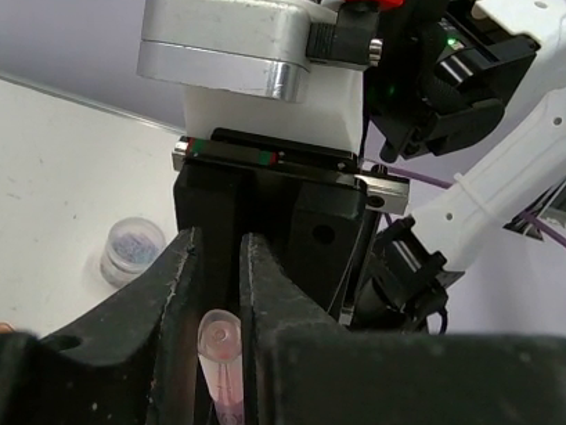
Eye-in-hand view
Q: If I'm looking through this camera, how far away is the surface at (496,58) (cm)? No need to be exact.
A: 27 cm
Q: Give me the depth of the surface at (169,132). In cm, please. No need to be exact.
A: 74 cm
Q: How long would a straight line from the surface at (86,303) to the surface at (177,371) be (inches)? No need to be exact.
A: 18 in
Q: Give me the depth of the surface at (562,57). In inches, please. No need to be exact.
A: 12 in
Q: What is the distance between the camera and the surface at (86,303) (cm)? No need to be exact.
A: 52 cm
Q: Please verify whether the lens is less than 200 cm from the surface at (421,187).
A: yes
